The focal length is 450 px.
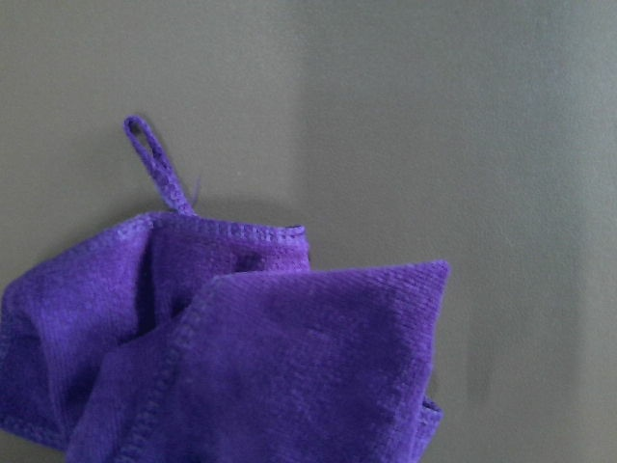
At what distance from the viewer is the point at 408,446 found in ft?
0.374

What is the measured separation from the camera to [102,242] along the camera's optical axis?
14.7 cm

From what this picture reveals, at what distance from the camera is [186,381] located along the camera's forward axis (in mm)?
122

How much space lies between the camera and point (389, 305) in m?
0.119

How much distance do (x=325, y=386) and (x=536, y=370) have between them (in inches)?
4.06

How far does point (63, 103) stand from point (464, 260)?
0.550ft

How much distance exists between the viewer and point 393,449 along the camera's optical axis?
0.111 metres

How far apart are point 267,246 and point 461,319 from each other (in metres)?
0.083

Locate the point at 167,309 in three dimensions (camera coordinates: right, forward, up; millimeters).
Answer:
(-49, 155, -27)

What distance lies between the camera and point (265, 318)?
4.82 inches

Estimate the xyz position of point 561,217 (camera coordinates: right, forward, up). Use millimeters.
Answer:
(98, 173, 5)

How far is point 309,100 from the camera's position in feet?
0.566

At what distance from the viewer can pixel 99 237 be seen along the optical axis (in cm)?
14.8

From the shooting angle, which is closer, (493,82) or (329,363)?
(329,363)

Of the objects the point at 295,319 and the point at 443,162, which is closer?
the point at 295,319

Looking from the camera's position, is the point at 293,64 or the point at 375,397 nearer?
the point at 375,397

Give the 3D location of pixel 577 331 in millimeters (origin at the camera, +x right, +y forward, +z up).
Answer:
(105, 174, -40)

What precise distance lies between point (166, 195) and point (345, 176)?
0.227 feet

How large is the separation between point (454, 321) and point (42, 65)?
189mm

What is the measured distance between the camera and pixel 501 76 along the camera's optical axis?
0.171m

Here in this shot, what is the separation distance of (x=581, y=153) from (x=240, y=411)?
0.155 meters
